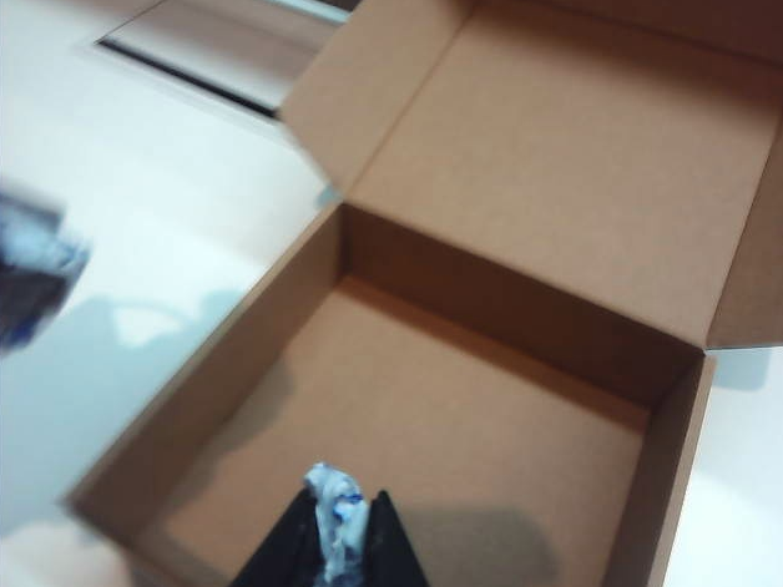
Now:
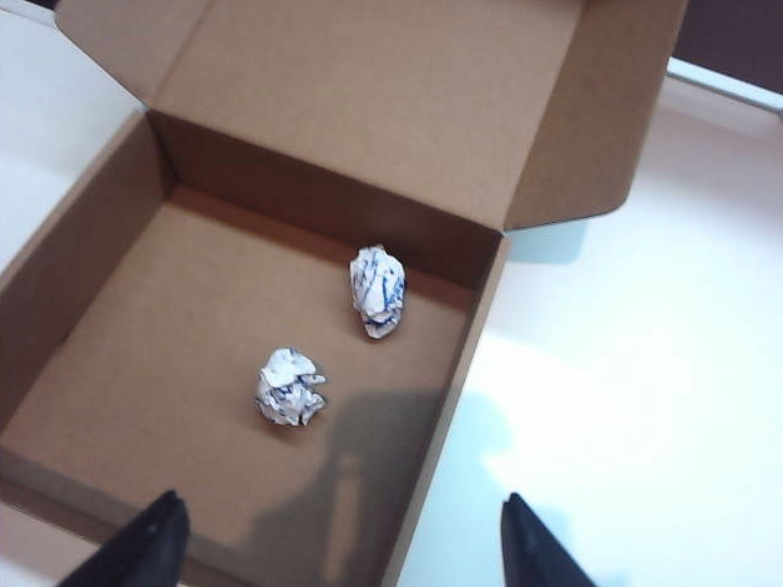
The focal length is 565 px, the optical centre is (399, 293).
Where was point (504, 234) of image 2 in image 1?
[706, 353]
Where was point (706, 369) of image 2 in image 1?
out of view
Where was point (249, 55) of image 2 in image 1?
[437, 159]
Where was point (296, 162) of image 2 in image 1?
[477, 261]
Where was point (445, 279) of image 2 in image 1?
[618, 395]
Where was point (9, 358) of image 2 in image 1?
[184, 432]
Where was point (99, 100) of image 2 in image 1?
[276, 193]
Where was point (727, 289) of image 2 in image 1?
out of view
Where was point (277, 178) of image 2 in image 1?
[452, 275]
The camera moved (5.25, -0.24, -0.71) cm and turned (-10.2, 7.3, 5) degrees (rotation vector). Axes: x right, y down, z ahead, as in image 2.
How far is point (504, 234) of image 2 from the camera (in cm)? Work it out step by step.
Same point in image 1: (706, 353)
Lens distortion: small
Corrected for the turn = (706, 353) rotated by (10.2, -7.3, -5) degrees = (618, 229)
Shift in x = 618 - 504 = 114 px
Pixels from centre = 618 - 399 = 219 px
Depth = (focal length × move right - pixels from centre × move ahead) / shift = (565 × 5.25 - 219 × (-0.71)) / 114 = (2966.25 - (-155.49)) / 114 = 3121.74 / 114 = 27.4 cm
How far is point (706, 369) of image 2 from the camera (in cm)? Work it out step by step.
Same point in image 1: out of view, so can't triangulate
Depth ≈ 31.5 cm
